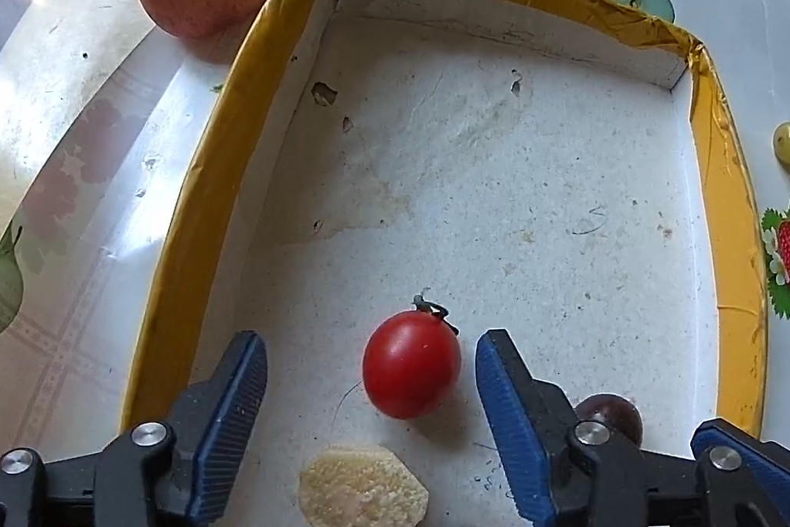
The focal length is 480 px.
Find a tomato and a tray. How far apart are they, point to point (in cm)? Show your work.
Tomato: pixel (410, 364), depth: about 13.3 cm
Tray: pixel (730, 205), depth: about 15.0 cm
Difference across the image: about 14.0 cm
Depth difference = 15.0 - 13.3 = 1.7 cm
Total distance = sqrt(difference across the image^2 + depth difference^2) = sqrt(14.0^2 + 1.7^2) = 14.1 cm
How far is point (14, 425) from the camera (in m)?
0.130
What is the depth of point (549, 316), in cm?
16.3
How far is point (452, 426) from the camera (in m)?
0.147
